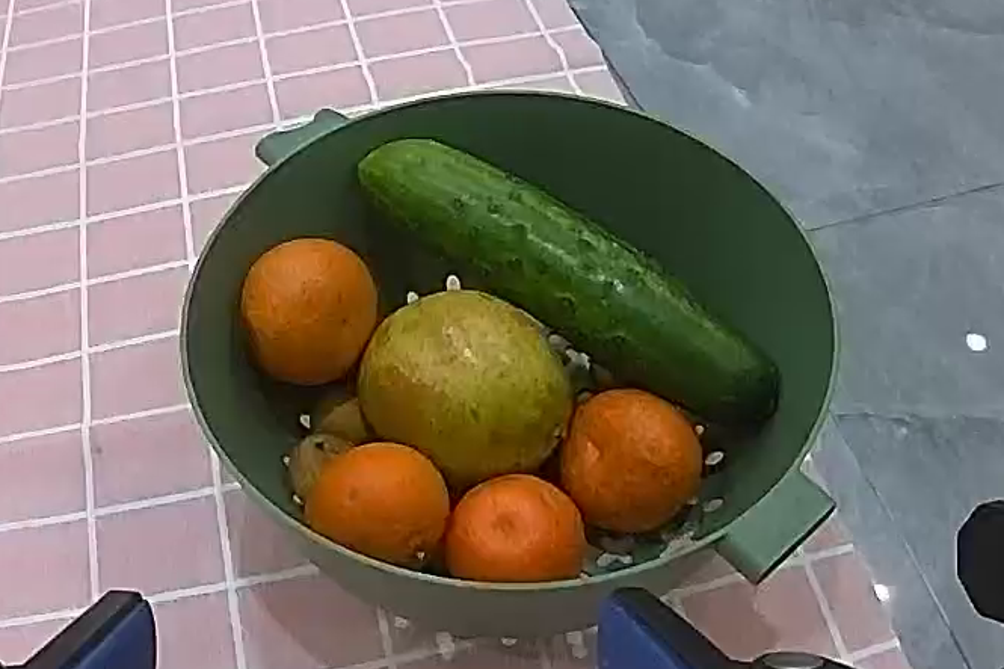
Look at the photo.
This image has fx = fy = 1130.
> Looking at the yellowish fruit, how wide is it? Give it in cm.
about 6.8cm
> Which is closest to the camera between the pink cloth and the cucumber?
the cucumber
> the depth at the yellowish fruit? Give it in cm.
about 34.3cm
> What is the distance between the green bowl near (802, 275) and the yellowish fruit near (465, 391), measured point to point? Give it in cm.
about 11.4cm
